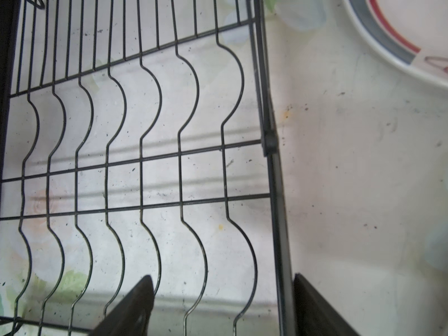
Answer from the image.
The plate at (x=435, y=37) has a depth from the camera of 12.6 centimeters.
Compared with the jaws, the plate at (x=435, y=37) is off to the right.
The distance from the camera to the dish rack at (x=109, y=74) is 19.6 centimeters.
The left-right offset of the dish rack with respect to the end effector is 11.5 centimeters left.
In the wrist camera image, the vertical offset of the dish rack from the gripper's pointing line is 9.0 centimeters up.
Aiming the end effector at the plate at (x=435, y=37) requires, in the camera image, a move up.
